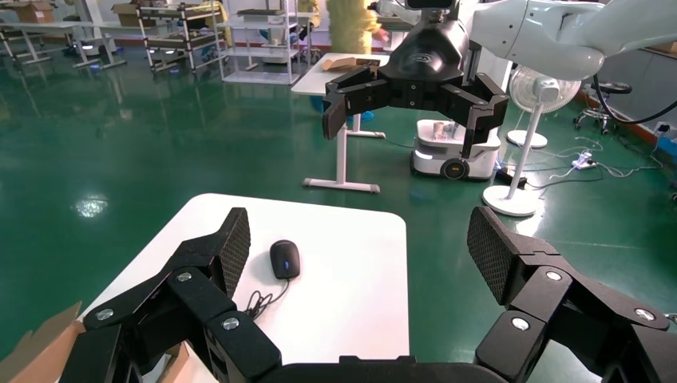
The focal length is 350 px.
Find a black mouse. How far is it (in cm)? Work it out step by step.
Location: (285, 261)
Endpoints: (282, 239), (287, 278)
Size in pixels = sqrt((287 - 282)^2 + (278 - 239)^2) = 39 px
Real size ≈ 7.7 cm
Depth = focal length * real size / size in pixels = 350 * 7.7 / 39 = 69.1 cm
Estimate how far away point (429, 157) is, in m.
2.231
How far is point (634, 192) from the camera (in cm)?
225.6
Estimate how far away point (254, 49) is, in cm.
415.5
